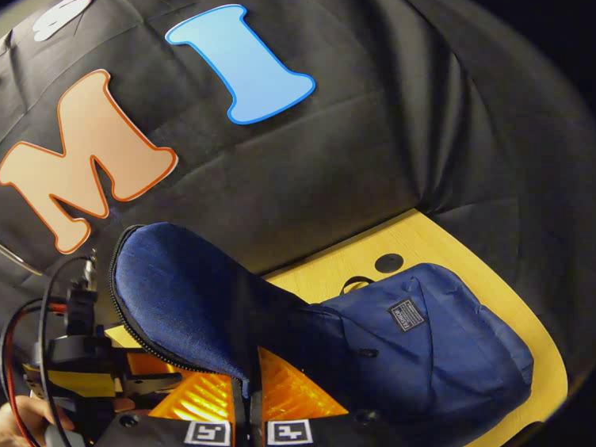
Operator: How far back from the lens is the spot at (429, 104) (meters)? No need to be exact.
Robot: Roughly 0.38 meters from the viewpoint.
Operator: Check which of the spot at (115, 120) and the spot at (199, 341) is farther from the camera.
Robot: The spot at (115, 120) is further.
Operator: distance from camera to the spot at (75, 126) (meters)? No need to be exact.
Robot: The spot at (75, 126) sits about 0.27 meters away.
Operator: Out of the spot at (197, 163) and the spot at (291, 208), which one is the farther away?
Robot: the spot at (291, 208)
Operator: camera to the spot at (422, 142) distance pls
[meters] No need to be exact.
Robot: It's 0.42 meters away.
